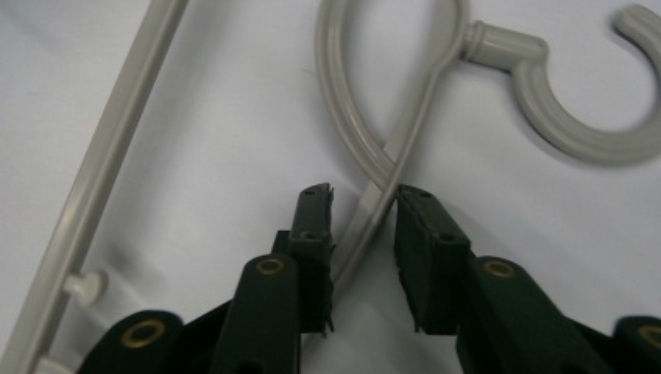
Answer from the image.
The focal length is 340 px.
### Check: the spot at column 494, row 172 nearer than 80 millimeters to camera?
No

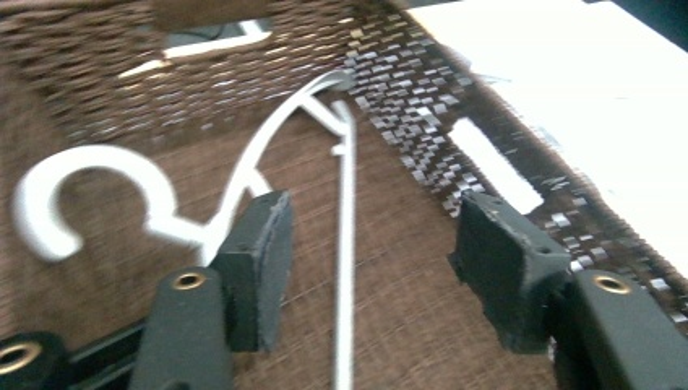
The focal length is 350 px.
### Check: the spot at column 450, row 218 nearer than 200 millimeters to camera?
No

